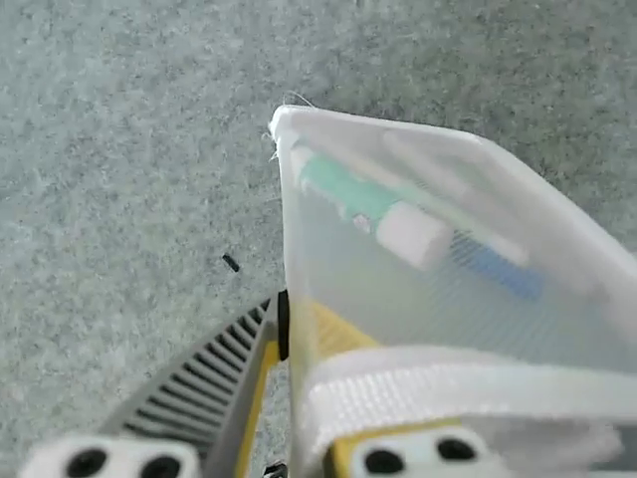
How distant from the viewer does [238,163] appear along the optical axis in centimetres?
27.0

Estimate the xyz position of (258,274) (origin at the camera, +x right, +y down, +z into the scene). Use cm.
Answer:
(-3.0, 2.5, 27.0)

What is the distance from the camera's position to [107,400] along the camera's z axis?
0.891ft

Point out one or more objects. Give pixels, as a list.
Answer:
- green-and-white pen (362, 205)
- translucent white mesh pouch (429, 298)

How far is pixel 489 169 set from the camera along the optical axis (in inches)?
7.68

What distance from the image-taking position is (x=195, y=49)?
27.0 cm

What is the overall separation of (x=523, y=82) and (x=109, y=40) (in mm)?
246

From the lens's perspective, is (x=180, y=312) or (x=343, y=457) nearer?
(x=343, y=457)

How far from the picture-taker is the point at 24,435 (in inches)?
10.74

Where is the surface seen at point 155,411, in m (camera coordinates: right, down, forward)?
(-0.023, 0.027, 0.069)

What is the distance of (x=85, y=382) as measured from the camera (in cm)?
27.2

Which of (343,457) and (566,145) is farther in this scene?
(566,145)

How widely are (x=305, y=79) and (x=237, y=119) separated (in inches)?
1.85

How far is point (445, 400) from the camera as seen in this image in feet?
0.224

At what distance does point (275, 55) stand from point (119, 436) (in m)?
0.247

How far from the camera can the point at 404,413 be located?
6.6 cm

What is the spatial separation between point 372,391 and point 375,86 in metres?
0.229
